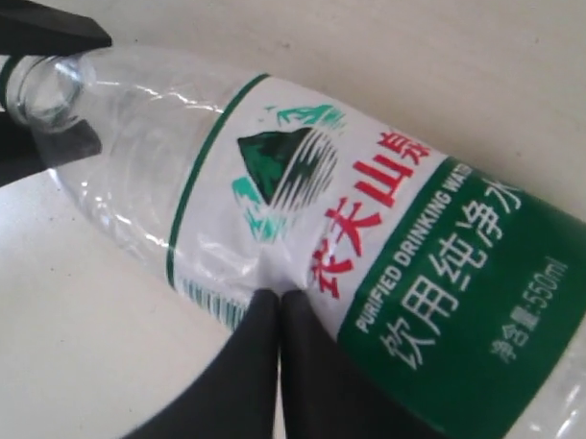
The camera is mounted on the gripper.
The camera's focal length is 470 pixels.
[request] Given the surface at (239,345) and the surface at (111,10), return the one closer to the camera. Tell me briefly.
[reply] It's the surface at (239,345).
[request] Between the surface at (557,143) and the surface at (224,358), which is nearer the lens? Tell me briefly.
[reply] The surface at (224,358) is nearer.
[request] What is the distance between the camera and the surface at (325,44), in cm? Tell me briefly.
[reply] Its depth is about 13.8 centimeters.
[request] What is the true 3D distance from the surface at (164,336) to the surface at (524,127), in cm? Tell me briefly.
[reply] That's roughly 15.7 centimeters.
